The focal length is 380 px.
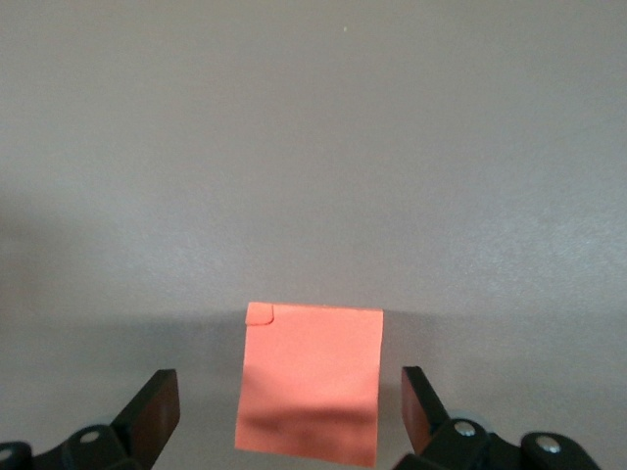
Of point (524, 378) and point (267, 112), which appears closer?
point (524, 378)

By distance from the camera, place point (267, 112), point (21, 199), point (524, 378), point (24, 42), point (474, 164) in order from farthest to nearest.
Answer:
point (24, 42)
point (21, 199)
point (267, 112)
point (474, 164)
point (524, 378)

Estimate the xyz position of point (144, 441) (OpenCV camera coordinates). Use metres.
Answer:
(-0.054, 0.065, 0.118)

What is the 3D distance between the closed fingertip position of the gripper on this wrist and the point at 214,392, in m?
0.085

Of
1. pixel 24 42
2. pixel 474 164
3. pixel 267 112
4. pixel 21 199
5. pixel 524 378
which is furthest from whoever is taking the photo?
pixel 24 42

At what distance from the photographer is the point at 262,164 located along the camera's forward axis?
0.796ft

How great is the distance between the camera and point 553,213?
209 mm

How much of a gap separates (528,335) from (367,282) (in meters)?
0.090

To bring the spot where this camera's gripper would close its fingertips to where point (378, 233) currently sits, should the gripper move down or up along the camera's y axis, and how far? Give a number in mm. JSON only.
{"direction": "up", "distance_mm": 62}

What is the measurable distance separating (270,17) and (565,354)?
276 mm

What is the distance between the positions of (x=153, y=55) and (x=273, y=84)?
0.096m

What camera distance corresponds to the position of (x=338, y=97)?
24.2cm

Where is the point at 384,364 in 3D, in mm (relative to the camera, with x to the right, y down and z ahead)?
(38, 72, 211)

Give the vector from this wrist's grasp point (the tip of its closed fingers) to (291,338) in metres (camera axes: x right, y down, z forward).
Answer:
(0.000, -0.015, 0.001)

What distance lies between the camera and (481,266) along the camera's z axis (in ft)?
0.692

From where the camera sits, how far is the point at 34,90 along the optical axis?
0.283 meters

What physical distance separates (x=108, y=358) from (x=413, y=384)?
0.652 feet

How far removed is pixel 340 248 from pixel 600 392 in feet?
0.502

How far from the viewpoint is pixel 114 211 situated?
255 mm

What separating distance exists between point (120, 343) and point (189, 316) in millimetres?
49

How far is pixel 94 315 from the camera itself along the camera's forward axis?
0.245 m

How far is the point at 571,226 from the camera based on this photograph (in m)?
0.207

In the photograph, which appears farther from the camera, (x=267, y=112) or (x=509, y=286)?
(x=267, y=112)

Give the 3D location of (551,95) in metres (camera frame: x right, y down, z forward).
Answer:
(0.138, -0.083, 0.220)

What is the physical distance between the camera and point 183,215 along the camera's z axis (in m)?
0.246

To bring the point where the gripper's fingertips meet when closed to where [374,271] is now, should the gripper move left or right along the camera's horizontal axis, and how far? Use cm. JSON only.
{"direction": "right", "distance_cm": 4.5}
